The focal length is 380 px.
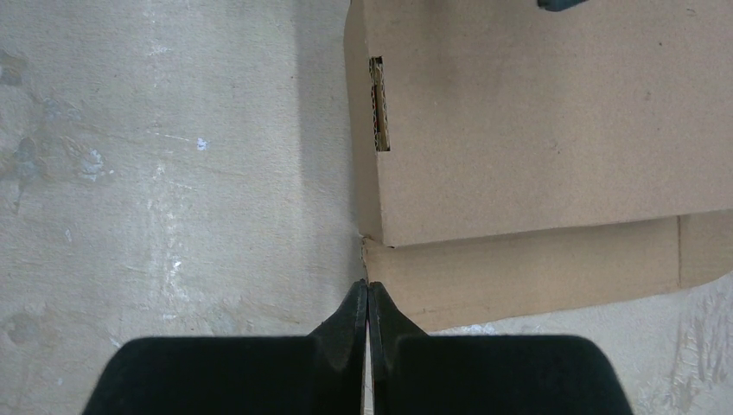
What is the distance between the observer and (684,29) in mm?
139

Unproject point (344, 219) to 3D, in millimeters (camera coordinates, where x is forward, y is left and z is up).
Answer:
(177, 13, -4)

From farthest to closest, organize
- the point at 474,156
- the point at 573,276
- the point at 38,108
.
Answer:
the point at 573,276 → the point at 38,108 → the point at 474,156

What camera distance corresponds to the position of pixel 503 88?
0.420 feet

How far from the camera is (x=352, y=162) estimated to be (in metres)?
0.17

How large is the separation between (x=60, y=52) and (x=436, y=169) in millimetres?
157

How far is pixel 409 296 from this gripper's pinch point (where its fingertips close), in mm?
41

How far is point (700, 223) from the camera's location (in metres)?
0.21

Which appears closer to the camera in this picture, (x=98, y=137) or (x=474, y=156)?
(x=474, y=156)

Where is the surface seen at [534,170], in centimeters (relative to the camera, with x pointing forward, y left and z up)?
(13.3, -5.7, 1.4)

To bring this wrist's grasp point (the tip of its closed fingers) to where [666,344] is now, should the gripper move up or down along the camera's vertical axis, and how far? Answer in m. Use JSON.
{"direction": "down", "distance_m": 0.042}

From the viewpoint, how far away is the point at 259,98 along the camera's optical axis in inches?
6.47

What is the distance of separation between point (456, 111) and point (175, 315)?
0.485 ft

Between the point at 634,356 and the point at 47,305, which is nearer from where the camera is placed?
the point at 47,305

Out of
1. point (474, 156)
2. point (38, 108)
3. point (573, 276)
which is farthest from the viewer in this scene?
point (573, 276)

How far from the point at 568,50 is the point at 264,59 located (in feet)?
0.40

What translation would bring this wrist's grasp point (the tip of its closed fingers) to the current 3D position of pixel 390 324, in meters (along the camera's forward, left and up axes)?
(-0.052, -0.007, 0.008)

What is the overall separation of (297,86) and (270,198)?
5.1 centimetres

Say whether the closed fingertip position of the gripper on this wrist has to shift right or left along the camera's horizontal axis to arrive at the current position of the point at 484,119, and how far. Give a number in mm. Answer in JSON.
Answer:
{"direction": "right", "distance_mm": 40}

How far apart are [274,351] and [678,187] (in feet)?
0.56

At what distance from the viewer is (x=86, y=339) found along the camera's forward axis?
0.532 ft

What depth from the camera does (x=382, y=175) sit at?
123mm

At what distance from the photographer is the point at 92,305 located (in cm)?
16.1

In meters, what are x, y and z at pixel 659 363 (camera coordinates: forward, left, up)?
(0.218, -0.168, -0.089)

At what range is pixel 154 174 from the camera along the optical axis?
0.16m

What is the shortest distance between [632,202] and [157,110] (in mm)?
195

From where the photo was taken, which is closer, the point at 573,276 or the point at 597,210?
the point at 597,210
